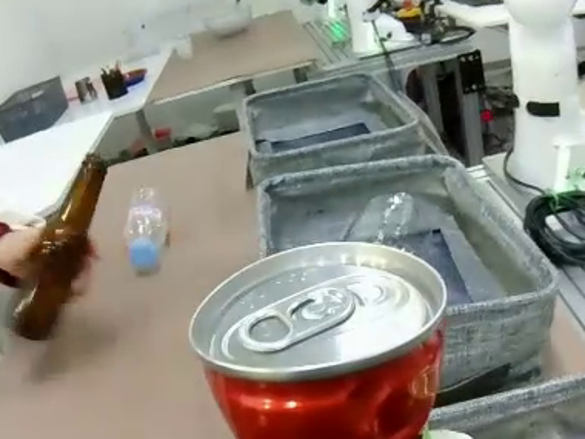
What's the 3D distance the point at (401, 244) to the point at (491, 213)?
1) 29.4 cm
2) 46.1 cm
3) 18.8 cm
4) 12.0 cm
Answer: 4
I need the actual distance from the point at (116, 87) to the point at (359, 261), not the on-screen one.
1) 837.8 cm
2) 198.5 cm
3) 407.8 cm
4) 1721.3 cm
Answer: 2
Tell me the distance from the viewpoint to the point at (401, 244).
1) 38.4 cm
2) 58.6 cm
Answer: 2
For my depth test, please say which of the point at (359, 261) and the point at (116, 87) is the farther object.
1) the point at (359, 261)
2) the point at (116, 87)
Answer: 2
